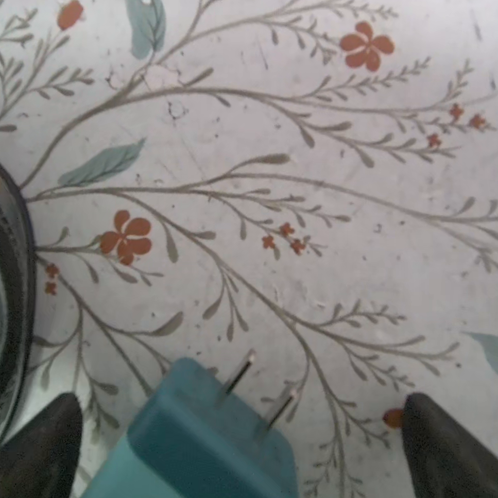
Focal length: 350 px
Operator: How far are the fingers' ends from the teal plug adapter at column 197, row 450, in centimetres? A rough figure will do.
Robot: I estimate 2 centimetres.
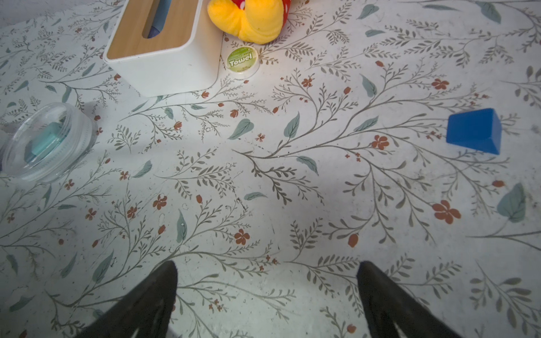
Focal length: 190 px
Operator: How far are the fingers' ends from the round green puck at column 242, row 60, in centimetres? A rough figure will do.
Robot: I estimate 24 centimetres.
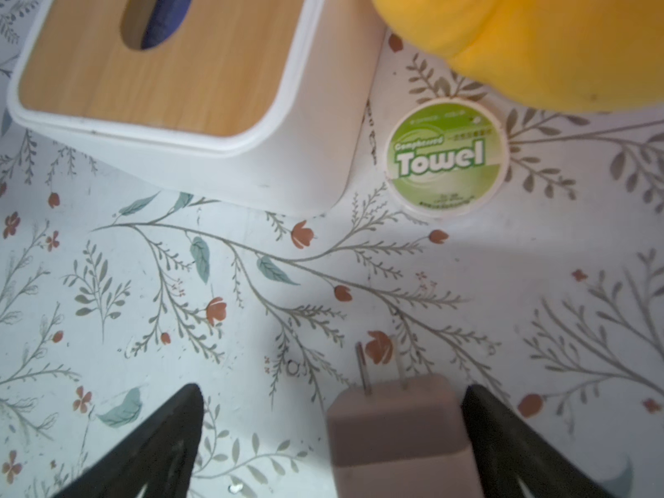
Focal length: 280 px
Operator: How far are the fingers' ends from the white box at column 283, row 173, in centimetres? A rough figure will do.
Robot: I estimate 7 centimetres.
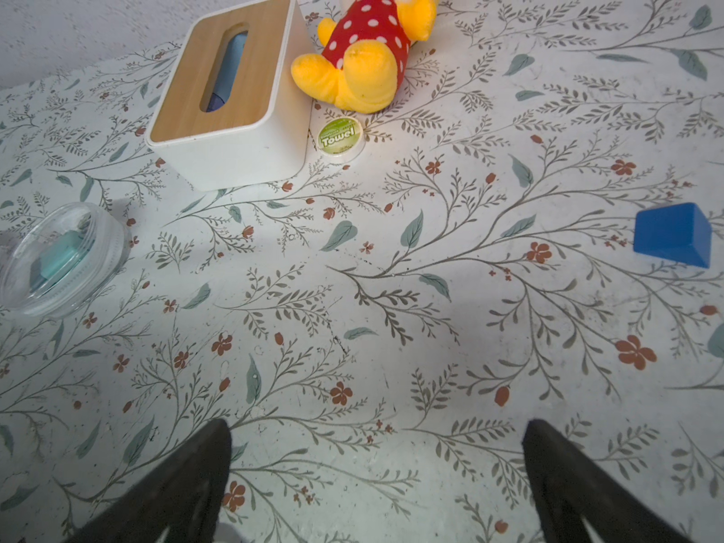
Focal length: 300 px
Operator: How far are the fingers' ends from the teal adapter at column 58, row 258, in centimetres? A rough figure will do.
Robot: I estimate 33 centimetres.
